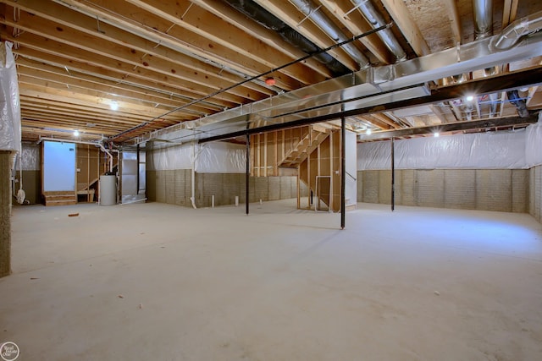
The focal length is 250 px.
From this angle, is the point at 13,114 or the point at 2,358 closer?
the point at 2,358

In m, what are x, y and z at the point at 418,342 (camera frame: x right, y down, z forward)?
(0.89, 0.98, 1.49)

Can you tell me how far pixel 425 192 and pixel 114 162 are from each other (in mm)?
11883

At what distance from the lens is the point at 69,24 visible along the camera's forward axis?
7.80 feet

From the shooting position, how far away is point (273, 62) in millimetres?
3113

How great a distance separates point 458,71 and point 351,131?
4.65 meters

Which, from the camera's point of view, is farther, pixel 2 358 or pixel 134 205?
pixel 134 205

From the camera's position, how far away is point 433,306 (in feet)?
6.27

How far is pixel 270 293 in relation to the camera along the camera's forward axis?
2109mm

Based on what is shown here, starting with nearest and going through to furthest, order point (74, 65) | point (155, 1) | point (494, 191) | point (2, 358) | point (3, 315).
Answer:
point (2, 358) < point (3, 315) < point (155, 1) < point (74, 65) < point (494, 191)

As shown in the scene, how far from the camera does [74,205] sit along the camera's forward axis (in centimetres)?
859

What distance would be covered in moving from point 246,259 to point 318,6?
267 cm

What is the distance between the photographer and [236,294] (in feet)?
6.86

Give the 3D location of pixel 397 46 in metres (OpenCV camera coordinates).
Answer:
(1.35, -1.44, 2.65)

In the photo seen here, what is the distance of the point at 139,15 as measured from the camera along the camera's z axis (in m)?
2.36

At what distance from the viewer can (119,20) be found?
7.57ft

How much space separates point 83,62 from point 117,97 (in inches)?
47.2

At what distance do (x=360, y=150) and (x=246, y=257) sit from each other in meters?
7.87

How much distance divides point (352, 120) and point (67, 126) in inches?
302

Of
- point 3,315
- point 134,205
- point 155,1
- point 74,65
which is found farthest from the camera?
point 134,205

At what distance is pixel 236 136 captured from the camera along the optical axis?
6441mm

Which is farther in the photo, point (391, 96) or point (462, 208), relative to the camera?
point (462, 208)

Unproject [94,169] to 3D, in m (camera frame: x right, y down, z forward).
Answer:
(-7.03, -0.44, 9.88)
